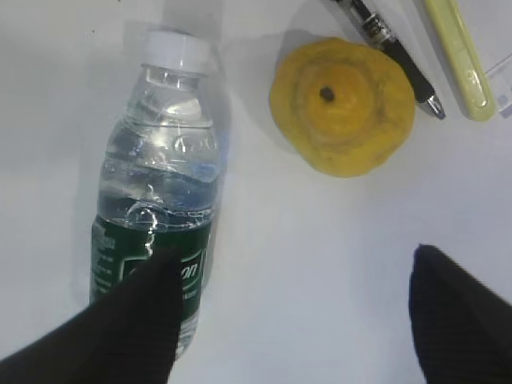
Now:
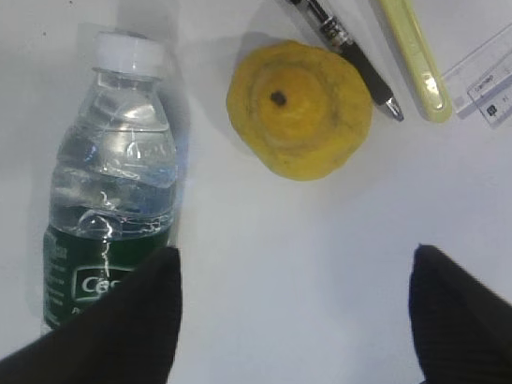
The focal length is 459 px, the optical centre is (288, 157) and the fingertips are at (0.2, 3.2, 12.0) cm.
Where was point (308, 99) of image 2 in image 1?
[356, 95]
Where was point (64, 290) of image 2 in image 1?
[111, 280]
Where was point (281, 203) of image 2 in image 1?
[320, 200]
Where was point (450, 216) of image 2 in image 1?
[491, 218]
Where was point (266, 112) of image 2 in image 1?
[313, 108]
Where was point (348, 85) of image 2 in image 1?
[393, 82]
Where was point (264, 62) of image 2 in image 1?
[308, 59]
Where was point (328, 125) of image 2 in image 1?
[373, 121]
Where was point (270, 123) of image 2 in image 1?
[316, 119]
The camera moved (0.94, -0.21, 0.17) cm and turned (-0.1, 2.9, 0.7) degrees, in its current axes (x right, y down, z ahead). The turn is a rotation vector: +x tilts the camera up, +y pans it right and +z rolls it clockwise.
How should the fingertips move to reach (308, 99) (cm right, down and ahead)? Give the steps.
In image 1: (356, 95)
Lens distortion: small
Corrected for the turn = (356, 95) rotated by (0.1, -2.9, -0.7) degrees = (332, 94)
Parallax in x = 332 - 308 = 24 px
Pixels from centre = 332 - 288 = 44 px
Depth = (focal length × move right - pixels from centre × move ahead) / parallax = (459 × 0.94 - 44 × 0.17) / 24 = (431.46 - 7.48) / 24 = 423.98 / 24 = 17.7 cm
Right of the camera = (x - centre x) × depth / focal length = (308 - 288) × 17.7 / 459 = 0.8 cm
Down from the camera = (y - centre y) × depth / focal length = (99 - 157) × 17.7 / 459 = -2.2 cm
Offset = (right, down, depth) - fingertips = (0.8, -2.2, 17.7) - (0.2, 3.2, 12.0) = (0.6, -5.4, 5.7) cm
Between the fingers? no
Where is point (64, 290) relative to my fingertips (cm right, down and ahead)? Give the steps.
In image 1: (111, 280)
Lens distortion: small
Corrected for the turn = (111, 280) rotated by (0.1, -2.9, -0.7) degrees = (85, 284)
Parallax in x = 85 - 64 = 21 px
Pixels from centre = 85 - 288 = -203 px
Depth = (focal length × move right - pixels from centre × move ahead) / parallax = (459 × 0.94 - (-203) × 0.17) / 21 = (431.46 - (-34.51)) / 21 = 465.97 / 21 = 22.2 cm
Right of the camera = (x - centre x) × depth / focal length = (64 - 288) × 22.2 / 459 = -10.8 cm
Down from the camera = (y - centre y) × depth / focal length = (290 - 157) × 22.2 / 459 = 6.4 cm
Offset = (right, down, depth) - fingertips = (-10.8, 6.4, 22.2) - (0.2, 3.2, 12.0) = (-11.0, 3.2, 10.2) cm
Between the fingers? no
